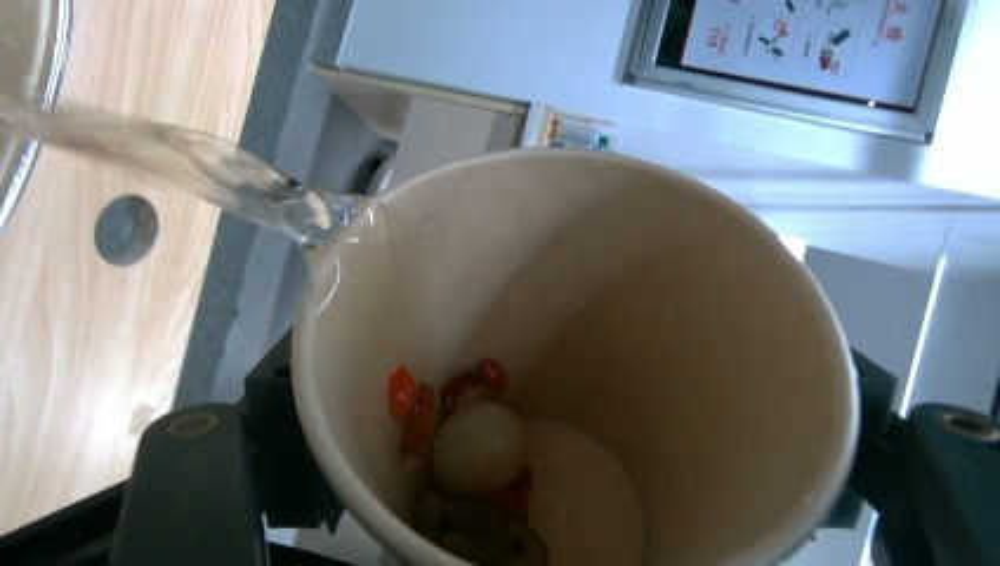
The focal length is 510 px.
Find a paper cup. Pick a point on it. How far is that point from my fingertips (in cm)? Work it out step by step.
Where the fingertips would meet: at (539, 312), depth ≈ 11.2 cm
Paper cup: at (576, 354), depth ≈ 13.3 cm
Ahead = object depth − fingertip depth = 13.3 − 11.2 = 2.1 cm
Right of the fingertips ≈ 1.1 cm
Down from the fingertips ≈ 1.2 cm
Straight-line distance = √(ahead² + right² + down²) = √(2.1² + 1.1² + 1.2²) = 2.7 cm
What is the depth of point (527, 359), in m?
0.138
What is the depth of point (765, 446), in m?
0.078
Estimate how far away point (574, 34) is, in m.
1.408
